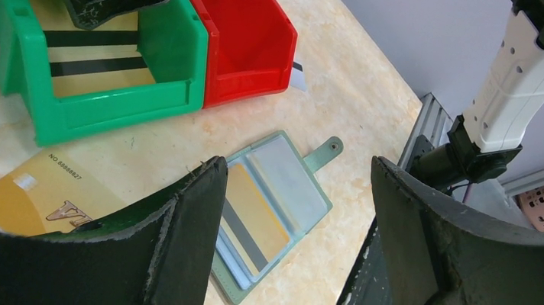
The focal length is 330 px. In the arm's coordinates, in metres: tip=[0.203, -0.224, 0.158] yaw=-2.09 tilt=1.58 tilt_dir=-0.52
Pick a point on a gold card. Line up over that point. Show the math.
Gold card: at (48, 197)
Going straight down, the gripper lands at: (177, 256)
Error right in the picture ≈ -0.090 m
Error up in the picture ≈ 0.016 m
Picture right, in the arm's axes = (cos(yaw), sin(yaw)) = (cos(-2.09), sin(-2.09)) = (-0.496, -0.868)
Picture up, in the arm's axes = (-sin(yaw), cos(yaw)) = (0.868, -0.496)
Move = error right × picture right + error up × picture up = -0.090 × (-0.496, -0.868) + 0.016 × (0.868, -0.496) = (0.059, 0.070) m
Goal = tip + move = (0.203, -0.224) + (0.059, 0.070) = (0.262, -0.154) m
Length of the move = √(0.059² + 0.070²) = 0.092 m
Lined up before the move (within 0.02 m)? 0.092 ≥ 0.02, so no
